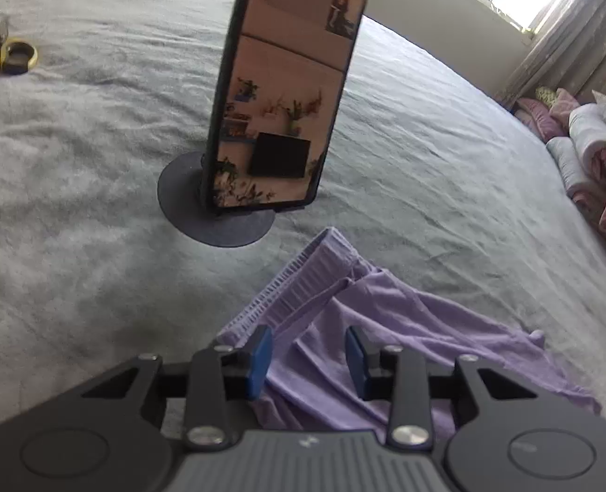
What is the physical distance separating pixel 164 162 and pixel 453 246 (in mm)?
275

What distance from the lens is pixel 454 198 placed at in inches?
15.86

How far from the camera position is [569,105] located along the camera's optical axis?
4.549 feet

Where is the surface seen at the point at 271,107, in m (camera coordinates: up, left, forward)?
(0.070, 0.016, 0.167)

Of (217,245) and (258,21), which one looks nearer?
(258,21)

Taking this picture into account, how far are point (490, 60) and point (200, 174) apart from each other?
2561 millimetres

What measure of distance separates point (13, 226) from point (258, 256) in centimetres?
15.8

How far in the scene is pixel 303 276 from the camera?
7.57 inches

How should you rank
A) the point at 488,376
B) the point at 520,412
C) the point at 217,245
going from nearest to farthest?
the point at 520,412 → the point at 488,376 → the point at 217,245

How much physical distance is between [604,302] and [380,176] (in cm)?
56.5

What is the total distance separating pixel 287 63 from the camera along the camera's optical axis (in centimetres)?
15.8

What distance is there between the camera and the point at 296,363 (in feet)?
0.53

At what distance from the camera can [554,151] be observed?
3.815ft

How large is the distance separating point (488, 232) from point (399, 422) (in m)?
0.40

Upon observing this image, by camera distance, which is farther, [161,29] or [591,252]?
[591,252]

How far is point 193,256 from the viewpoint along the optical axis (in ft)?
0.66

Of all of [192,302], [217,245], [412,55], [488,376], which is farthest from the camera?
[412,55]

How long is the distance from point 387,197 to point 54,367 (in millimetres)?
304

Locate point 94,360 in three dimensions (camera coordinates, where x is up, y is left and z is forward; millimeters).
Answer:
(-52, 96, 133)

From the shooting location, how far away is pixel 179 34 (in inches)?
15.27

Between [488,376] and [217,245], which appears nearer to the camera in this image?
[488,376]

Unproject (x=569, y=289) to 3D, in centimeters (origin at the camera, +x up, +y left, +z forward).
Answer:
(-6.7, -41.8, 42.9)

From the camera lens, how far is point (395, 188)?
13.77 inches
